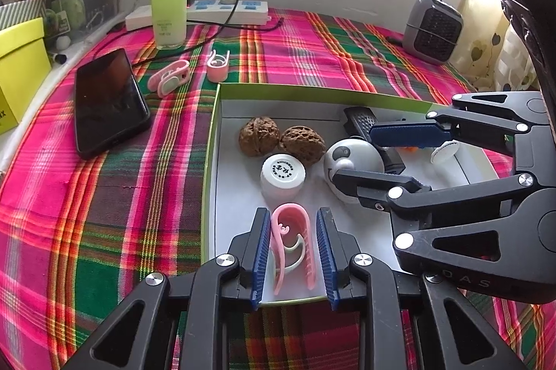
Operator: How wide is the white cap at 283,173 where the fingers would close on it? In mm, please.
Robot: 26 mm.
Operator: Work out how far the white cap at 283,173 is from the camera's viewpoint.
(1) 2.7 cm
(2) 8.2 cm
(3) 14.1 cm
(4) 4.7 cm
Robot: (3) 14.1 cm
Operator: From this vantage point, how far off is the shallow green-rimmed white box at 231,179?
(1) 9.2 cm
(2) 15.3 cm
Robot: (2) 15.3 cm
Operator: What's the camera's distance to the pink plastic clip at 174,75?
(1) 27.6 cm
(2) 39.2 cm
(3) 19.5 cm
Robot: (3) 19.5 cm
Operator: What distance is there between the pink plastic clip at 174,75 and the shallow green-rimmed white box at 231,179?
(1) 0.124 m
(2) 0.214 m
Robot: (1) 0.124 m
